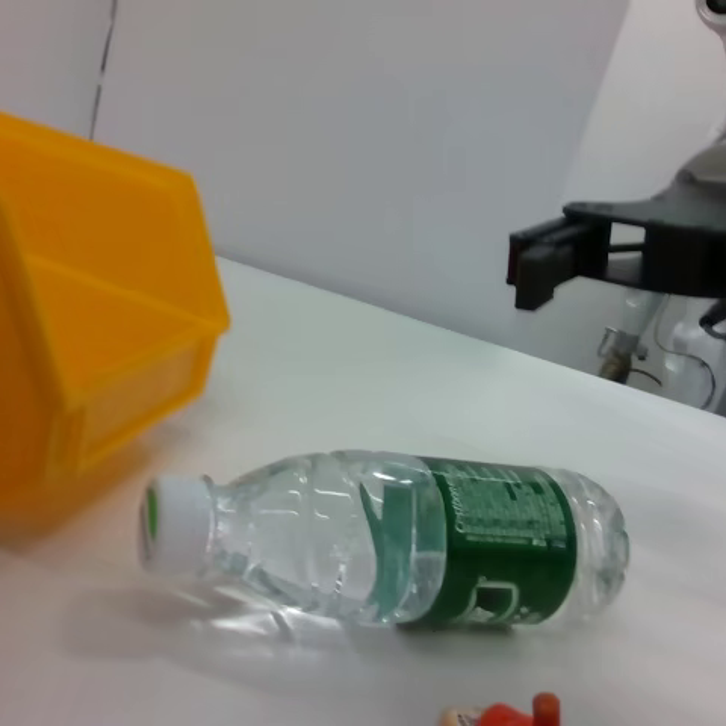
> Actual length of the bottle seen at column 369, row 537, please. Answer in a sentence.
It's about 17.7 cm long.
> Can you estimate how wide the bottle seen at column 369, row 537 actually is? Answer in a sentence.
That'd be about 5.8 cm.
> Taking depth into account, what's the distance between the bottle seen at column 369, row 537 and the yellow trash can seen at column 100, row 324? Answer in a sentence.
I'd say 17.6 cm.
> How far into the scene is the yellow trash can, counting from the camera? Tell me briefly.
42.2 cm from the camera.
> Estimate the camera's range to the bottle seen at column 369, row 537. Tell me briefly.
Estimated at 30.9 cm.
